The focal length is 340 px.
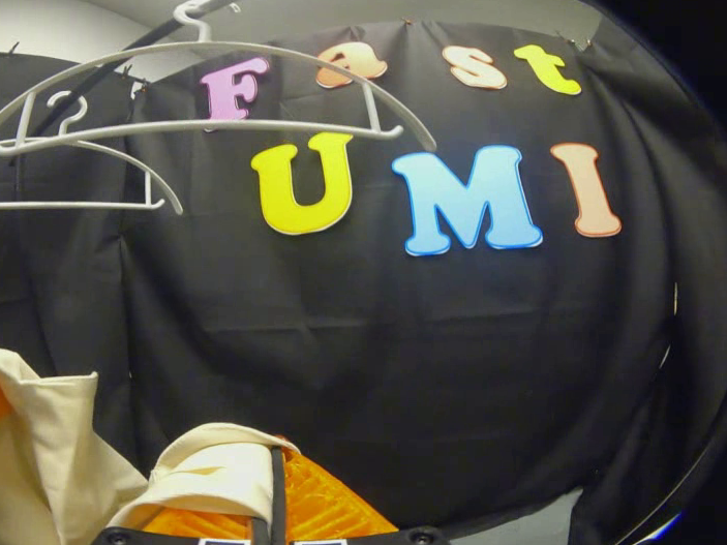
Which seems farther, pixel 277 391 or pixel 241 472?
pixel 277 391

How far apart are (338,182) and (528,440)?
2.923 ft

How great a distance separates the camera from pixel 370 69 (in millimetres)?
837

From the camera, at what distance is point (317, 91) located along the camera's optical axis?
863mm

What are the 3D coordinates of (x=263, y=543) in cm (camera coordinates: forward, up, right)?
(5.5, -7.9, -1.9)

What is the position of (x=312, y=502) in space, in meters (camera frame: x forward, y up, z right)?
(0.082, -0.083, -0.011)

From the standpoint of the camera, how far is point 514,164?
73.9 centimetres

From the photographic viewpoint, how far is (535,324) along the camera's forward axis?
0.70 metres

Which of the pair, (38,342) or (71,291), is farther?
(71,291)

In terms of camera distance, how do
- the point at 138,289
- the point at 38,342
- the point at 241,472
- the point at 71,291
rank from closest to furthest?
the point at 241,472, the point at 38,342, the point at 71,291, the point at 138,289

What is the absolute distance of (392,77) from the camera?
820mm

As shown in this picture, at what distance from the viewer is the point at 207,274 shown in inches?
33.09

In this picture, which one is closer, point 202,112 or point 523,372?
point 523,372

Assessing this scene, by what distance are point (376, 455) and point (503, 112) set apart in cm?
106.2

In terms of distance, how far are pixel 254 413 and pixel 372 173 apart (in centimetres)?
76.2

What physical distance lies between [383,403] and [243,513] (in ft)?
2.35

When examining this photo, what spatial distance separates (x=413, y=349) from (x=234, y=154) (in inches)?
30.94

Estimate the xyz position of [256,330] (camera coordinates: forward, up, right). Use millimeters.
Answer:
(792, -166, -266)

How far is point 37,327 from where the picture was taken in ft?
1.66

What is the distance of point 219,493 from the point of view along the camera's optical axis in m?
0.07

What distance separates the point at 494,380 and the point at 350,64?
1.06 meters

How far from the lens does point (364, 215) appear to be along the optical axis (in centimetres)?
78.6

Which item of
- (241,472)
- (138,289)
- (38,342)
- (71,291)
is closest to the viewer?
(241,472)
